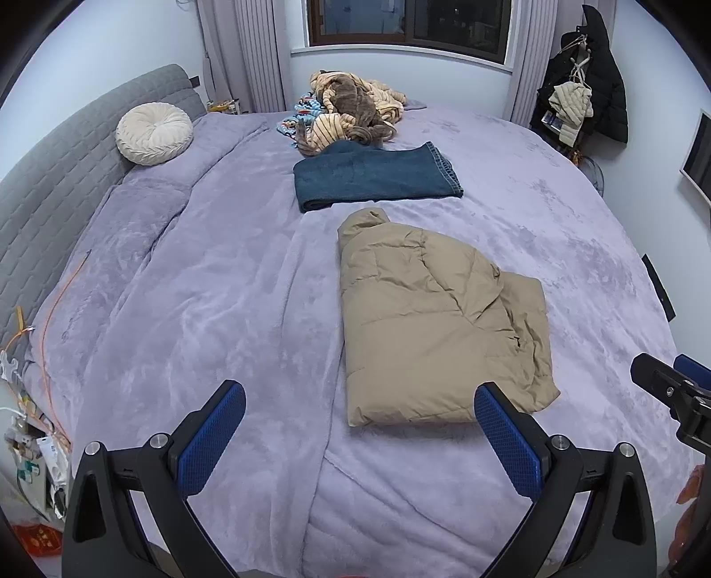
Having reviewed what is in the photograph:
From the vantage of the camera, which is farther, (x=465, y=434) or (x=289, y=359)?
(x=289, y=359)

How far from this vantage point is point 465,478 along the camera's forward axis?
0.986ft

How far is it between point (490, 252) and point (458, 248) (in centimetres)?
20.3

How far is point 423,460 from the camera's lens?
325mm

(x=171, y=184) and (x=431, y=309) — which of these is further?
(x=171, y=184)

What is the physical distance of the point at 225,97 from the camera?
4.815ft

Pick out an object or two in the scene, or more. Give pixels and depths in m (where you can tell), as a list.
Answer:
- round pleated cream cushion [153,133]: 0.705 m
- folded tan puffer jacket [440,320]: 0.328 m
- lavender blanket [177,289]: 0.477 m
- grey quilted headboard [57,178]

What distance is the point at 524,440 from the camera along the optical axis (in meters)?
0.068

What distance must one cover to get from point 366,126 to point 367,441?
81.8cm

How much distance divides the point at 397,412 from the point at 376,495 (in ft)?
0.440

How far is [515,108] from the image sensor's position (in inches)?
50.02

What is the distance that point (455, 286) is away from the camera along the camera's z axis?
351 millimetres

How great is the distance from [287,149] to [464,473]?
0.953 m

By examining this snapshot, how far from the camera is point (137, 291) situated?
1.487ft

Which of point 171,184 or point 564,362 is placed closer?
point 564,362

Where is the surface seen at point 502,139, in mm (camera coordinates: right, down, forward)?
(643, -730, 940)

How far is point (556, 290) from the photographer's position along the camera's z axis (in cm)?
47.4

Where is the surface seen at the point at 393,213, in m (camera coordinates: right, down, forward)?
(0.084, -0.213, 0.617)
